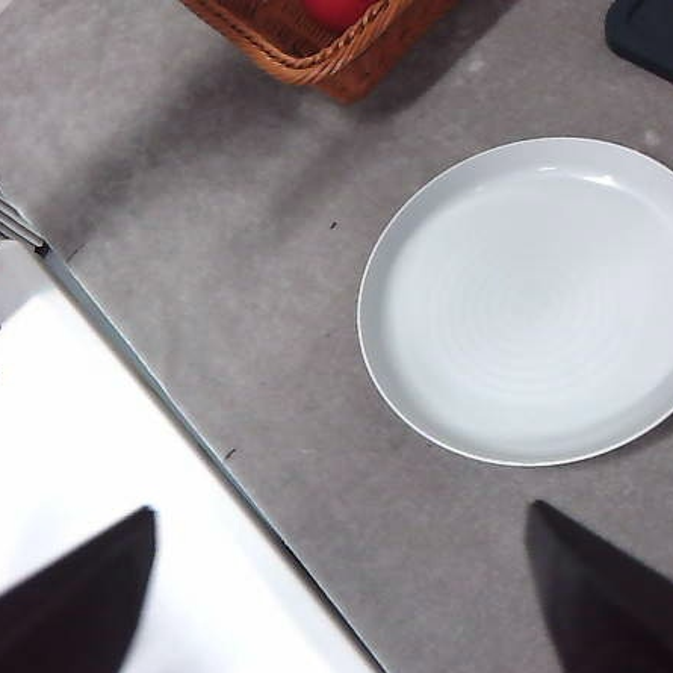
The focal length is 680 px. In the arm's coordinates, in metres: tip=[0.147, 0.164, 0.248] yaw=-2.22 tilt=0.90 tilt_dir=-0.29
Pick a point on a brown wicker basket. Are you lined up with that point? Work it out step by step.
Brown wicker basket: at (294, 64)
Where the gripper would land if it went straight down: (537, 629)
Offset right in the image ~ -0.096 m
Offset up in the image ~ 0.313 m
Image right, in the arm's axes = (cos(yaw), sin(yaw)) = (cos(-2.22), sin(-2.22)) = (-0.605, -0.797)
Image up, in the arm's axes = (-sin(yaw), cos(yaw)) = (0.797, -0.605)
Move = offset right * image right + offset up * image up = -0.096 * (-0.605, -0.797) + 0.313 * (0.797, -0.605) = (0.308, -0.113) m
Goal = tip + move = (0.147, 0.164) + (0.308, -0.113) = (0.455, 0.051) m
Length of the move = sqrt(0.308**2 + (-0.113)**2) = 0.328 m
Lined up (within 0.02 m)? 0.328 >= 0.02, so no
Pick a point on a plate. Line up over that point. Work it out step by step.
Plate: at (546, 294)
Where the gripper would land if it went straight down: (537, 629)
Offset right in the image ~ 0.025 m
Offset up in the image ~ 0.165 m
Image right, in the arm's axes = (cos(yaw), sin(yaw)) = (cos(-2.22), sin(-2.22)) = (-0.605, -0.797)
Image up, in the arm's axes = (-sin(yaw), cos(yaw)) = (0.797, -0.605)
Move = offset right * image right + offset up * image up = 0.025 * (-0.605, -0.797) + 0.165 * (0.797, -0.605) = (0.116, -0.120) m
Goal = tip + move = (0.147, 0.164) + (0.116, -0.120) = (0.263, 0.044) m
Length of the move = sqrt(0.116**2 + (-0.120)**2) = 0.167 m
Lined up already (within 0.02 m)? 0.167 >= 0.02, so no
